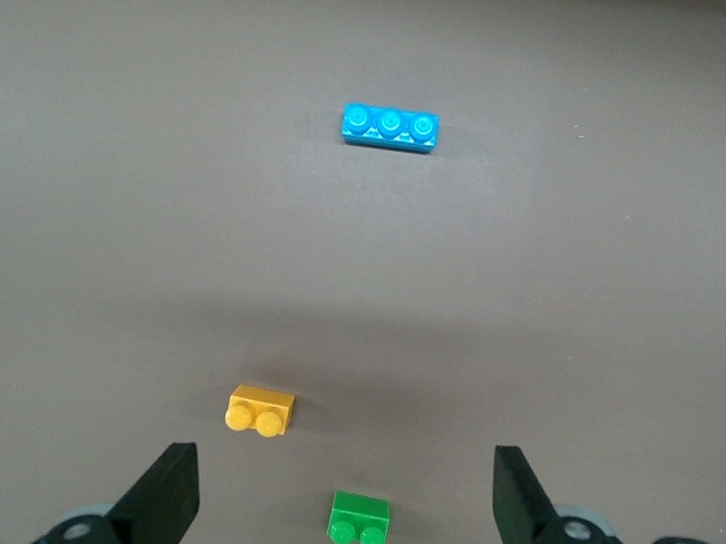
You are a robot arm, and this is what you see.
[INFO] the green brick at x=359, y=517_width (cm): 6.2
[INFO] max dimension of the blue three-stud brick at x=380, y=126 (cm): 9.3
